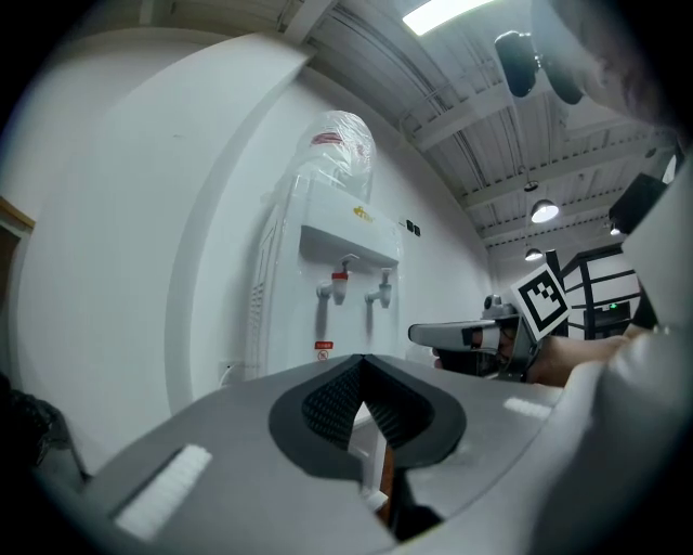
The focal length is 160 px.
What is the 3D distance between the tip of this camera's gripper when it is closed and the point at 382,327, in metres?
0.26

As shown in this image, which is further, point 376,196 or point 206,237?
point 376,196

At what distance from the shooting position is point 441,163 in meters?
2.15

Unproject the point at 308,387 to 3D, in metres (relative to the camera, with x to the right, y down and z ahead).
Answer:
(-0.018, 0.049, 0.063)

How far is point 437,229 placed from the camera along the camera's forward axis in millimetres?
1779

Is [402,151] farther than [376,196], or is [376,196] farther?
[402,151]

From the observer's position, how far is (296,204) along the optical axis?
233mm

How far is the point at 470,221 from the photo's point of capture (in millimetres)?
3366

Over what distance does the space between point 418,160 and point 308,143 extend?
7.149ft

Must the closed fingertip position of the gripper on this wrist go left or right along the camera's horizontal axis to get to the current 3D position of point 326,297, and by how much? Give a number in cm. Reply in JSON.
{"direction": "left", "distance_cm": 4.8}

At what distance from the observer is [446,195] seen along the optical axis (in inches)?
92.63

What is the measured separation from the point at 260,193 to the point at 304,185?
20.26 inches

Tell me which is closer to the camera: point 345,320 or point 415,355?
point 345,320

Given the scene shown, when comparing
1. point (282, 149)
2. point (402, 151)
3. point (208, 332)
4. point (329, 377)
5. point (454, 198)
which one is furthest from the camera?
point (454, 198)

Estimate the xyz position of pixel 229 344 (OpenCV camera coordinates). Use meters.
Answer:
(-0.409, 0.225, 0.459)

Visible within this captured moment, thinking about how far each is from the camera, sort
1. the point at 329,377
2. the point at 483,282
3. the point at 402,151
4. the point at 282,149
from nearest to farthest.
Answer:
the point at 329,377
the point at 282,149
the point at 402,151
the point at 483,282

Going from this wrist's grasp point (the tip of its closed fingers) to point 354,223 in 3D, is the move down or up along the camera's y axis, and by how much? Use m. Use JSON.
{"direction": "up", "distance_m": 0.158}

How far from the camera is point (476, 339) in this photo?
0.473 ft

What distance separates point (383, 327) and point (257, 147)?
37.11 inches

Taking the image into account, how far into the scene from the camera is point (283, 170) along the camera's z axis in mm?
678

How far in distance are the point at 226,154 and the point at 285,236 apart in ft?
1.51

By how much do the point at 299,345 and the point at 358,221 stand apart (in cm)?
24.8

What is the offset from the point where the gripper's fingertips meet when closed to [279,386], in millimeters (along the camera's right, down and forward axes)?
(-39, -4, -48)

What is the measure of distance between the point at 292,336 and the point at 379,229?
277mm

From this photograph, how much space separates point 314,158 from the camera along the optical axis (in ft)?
1.17

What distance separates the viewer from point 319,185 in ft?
0.87

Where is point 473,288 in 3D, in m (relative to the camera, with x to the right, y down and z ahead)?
(2.306, 0.197, 2.578)
